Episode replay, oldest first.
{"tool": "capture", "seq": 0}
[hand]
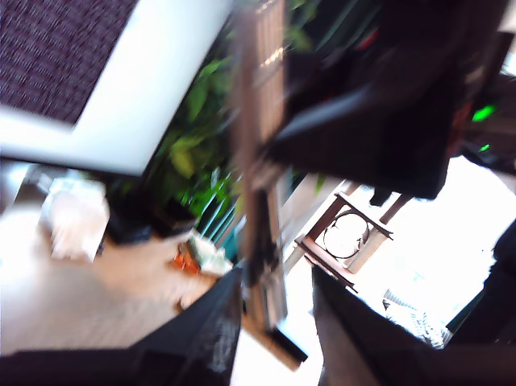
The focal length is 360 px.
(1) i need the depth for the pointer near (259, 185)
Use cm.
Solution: 10.8
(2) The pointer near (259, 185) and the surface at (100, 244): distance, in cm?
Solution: 52.8
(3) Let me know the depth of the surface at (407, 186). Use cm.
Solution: 15.8
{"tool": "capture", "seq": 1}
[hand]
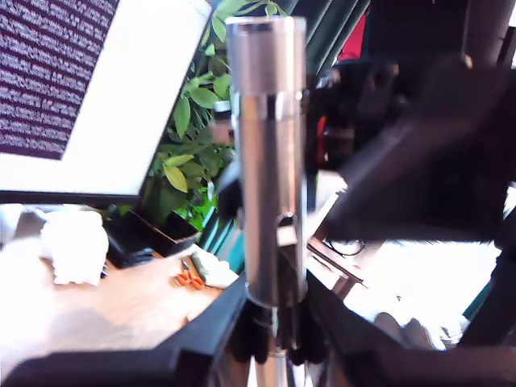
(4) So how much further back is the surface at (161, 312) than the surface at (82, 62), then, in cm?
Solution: 16.5
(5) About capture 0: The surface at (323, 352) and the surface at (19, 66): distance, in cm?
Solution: 38.5
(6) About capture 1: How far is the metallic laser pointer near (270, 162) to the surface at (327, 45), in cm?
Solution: 106.5
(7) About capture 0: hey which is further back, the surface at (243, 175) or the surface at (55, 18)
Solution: surface at (55, 18)
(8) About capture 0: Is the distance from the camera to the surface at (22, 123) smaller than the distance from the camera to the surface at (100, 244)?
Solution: Yes
